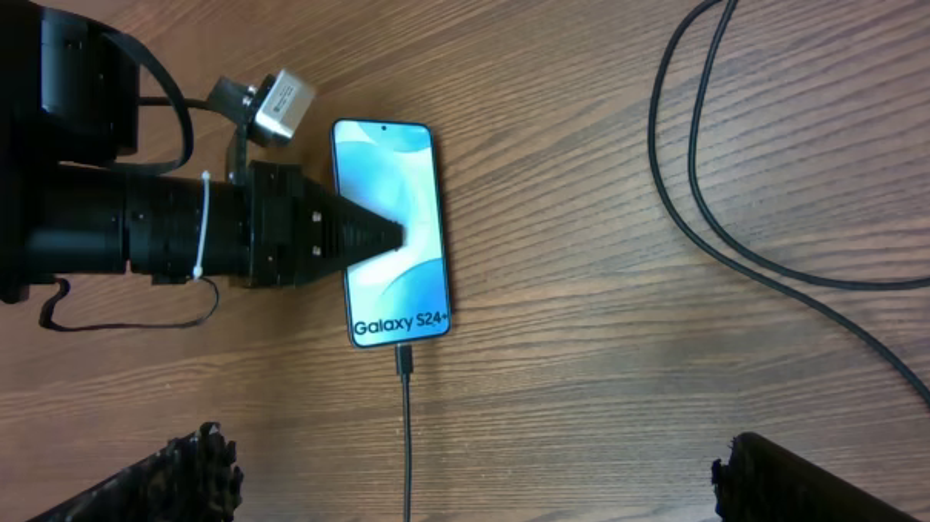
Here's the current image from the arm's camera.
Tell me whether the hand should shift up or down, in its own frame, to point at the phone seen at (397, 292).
down

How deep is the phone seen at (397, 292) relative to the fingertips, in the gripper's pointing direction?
0.239 m

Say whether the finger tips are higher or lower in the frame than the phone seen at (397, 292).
lower

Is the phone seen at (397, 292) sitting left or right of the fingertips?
left

